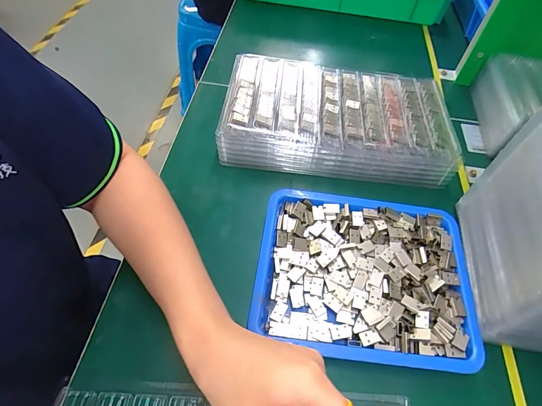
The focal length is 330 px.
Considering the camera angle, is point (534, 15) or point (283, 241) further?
point (534, 15)

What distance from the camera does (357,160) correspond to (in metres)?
0.390

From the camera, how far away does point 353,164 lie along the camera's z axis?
39.8cm

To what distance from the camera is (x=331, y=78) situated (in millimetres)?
469

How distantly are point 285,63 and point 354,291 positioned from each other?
315 mm

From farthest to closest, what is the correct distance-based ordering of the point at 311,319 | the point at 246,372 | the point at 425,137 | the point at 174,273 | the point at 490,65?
the point at 490,65
the point at 425,137
the point at 311,319
the point at 174,273
the point at 246,372

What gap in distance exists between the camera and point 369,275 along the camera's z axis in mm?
334

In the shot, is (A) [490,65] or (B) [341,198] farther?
(A) [490,65]

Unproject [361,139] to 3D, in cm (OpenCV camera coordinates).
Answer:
(11.1, -7.8, 39.6)

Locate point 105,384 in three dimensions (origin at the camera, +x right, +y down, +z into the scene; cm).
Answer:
(-13.6, 15.2, 28.8)

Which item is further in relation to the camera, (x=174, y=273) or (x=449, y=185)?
(x=449, y=185)

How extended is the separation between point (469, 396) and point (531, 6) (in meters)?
0.587

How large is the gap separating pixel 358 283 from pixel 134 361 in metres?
0.220

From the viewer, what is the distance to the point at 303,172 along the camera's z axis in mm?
425

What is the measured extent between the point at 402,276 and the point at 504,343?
4.36 inches

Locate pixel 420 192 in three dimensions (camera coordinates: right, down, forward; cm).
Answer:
(20.0, -1.3, 42.3)

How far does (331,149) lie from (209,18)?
1.074 meters

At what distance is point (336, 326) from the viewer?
1.017ft

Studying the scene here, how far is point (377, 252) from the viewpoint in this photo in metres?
0.351

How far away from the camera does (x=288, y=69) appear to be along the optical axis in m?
0.456

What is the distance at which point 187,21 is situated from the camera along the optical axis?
1336 millimetres

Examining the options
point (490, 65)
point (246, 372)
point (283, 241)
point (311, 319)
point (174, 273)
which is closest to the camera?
point (246, 372)

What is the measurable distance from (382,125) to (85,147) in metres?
0.320
